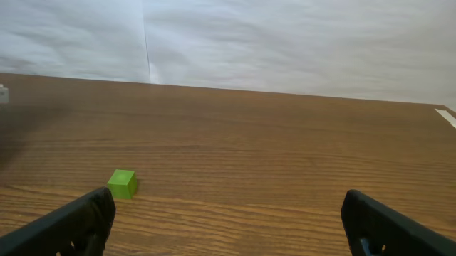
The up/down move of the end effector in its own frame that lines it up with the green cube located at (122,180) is 12.9 centimeters down.
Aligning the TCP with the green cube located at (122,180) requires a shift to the left.
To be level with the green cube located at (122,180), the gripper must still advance 16.1 centimeters.
